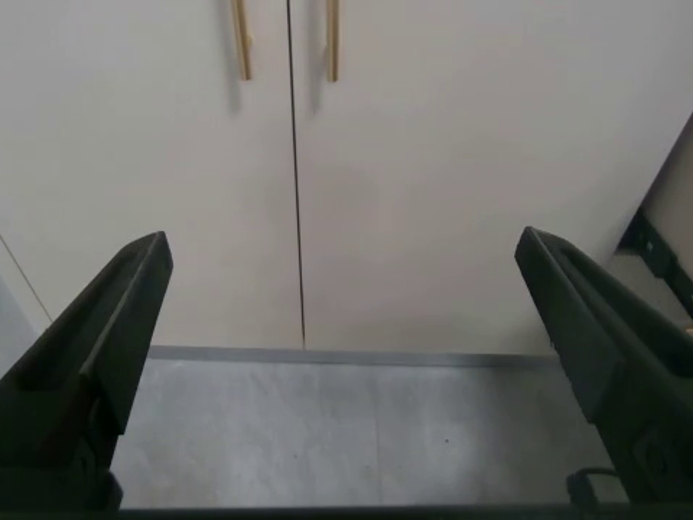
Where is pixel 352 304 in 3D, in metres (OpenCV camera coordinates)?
(0.007, 0.066, 0.695)

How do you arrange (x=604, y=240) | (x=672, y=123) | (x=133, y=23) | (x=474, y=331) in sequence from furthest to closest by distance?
(x=474, y=331) > (x=604, y=240) > (x=672, y=123) > (x=133, y=23)

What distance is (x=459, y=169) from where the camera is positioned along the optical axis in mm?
529

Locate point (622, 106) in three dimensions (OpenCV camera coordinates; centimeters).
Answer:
(27.4, -15.3, 48.2)

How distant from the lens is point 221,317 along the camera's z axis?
0.71 metres

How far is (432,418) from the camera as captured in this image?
82.2cm

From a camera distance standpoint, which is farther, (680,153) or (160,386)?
(160,386)

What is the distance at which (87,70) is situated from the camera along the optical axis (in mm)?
431

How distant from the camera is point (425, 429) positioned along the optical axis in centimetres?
80.5

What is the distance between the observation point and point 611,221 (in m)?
0.59

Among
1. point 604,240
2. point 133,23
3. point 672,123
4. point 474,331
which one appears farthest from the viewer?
point 474,331

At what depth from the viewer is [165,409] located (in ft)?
2.67

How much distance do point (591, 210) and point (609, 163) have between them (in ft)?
0.21

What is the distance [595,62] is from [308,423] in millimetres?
663

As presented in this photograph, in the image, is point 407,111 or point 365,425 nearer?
point 407,111

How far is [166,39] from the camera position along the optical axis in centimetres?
41.6

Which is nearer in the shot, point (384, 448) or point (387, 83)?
point (387, 83)

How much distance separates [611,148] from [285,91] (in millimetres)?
352

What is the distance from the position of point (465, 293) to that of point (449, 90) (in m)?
0.32

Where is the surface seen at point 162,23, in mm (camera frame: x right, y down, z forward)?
(-166, -213, 406)

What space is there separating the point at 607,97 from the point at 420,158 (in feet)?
0.61

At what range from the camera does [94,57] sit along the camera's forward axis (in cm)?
42.3

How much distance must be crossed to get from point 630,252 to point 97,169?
26.54 inches
